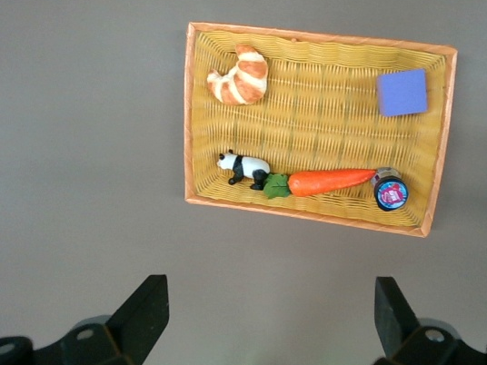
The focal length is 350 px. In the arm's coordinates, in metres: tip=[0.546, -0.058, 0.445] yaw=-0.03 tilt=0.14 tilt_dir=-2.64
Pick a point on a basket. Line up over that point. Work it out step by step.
Basket: at (315, 120)
Going straight down, the gripper lands at: (319, 159)
Error right in the picture ≈ -0.007 m
Error up in the picture ≈ 0.067 m
Picture right, in the arm's axes = (cos(yaw), sin(yaw)) = (cos(-0.03), sin(-0.03)) = (1.000, -0.030)
Picture up, in the arm's axes = (-sin(yaw), cos(yaw)) = (0.030, 1.000)
Move = error right × picture right + error up × picture up = -0.007 × (1.000, -0.030) + 0.067 × (0.030, 1.000) = (-0.005, 0.067) m
Target = tip + move = (0.546, -0.058) + (-0.005, 0.067) = (0.541, 0.009) m
Distance to move = √((-0.005)² + 0.067²) = 0.067 m
Lined up before the move (within 0.02 m)? 0.067 ≥ 0.02, so no
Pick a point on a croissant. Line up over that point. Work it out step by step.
Croissant: at (241, 87)
Going straight down, the gripper lands at: (319, 159)
Error right in the picture ≈ -0.119 m
Error up in the picture ≈ 0.120 m
Picture right, in the arm's axes = (cos(yaw), sin(yaw)) = (cos(-0.03), sin(-0.03)) = (1.000, -0.030)
Picture up, in the arm's axes = (-sin(yaw), cos(yaw)) = (0.030, 1.000)
Move = error right × picture right + error up × picture up = -0.119 × (1.000, -0.030) + 0.120 × (0.030, 1.000) = (-0.115, 0.124) m
Target = tip + move = (0.546, -0.058) + (-0.115, 0.124) = (0.431, 0.066) m
Distance to move = √((-0.115)² + 0.124²) = 0.169 m
Lined up before the move (within 0.02 m)? 0.169 ≥ 0.02, so no
